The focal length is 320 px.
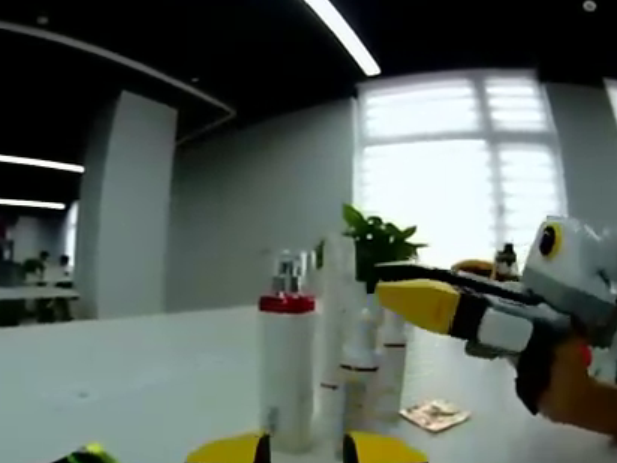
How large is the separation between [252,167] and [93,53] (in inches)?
76.96

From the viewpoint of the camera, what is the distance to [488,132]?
2.137 m

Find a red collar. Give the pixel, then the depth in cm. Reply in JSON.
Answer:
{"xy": [286, 304], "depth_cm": 23.1}

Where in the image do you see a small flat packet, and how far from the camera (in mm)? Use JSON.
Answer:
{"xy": [438, 414], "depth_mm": 277}

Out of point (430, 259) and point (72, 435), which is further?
point (430, 259)

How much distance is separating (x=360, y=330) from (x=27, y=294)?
246.0 cm

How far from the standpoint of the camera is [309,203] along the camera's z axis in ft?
9.109

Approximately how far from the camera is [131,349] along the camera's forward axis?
19.15 inches

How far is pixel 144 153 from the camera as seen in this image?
2575 millimetres

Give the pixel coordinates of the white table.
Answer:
(27,390)

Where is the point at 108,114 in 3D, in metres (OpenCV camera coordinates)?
(-1.834, -1.193, 2.426)

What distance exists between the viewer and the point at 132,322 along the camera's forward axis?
2.485 ft

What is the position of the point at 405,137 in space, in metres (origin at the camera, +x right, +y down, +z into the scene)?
(0.788, -0.799, 2.469)

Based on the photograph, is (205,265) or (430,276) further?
(205,265)

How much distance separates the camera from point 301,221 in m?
2.785

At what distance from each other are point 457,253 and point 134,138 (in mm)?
2846

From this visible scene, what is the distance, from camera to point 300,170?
2.880 meters

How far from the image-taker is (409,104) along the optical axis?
8.165 ft

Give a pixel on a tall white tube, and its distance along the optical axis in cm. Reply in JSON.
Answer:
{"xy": [331, 307], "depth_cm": 30.5}

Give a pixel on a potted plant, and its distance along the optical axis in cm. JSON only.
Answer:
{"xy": [381, 241], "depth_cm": 95.6}

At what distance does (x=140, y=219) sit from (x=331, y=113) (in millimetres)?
1958

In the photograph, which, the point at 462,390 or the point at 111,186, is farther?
the point at 111,186
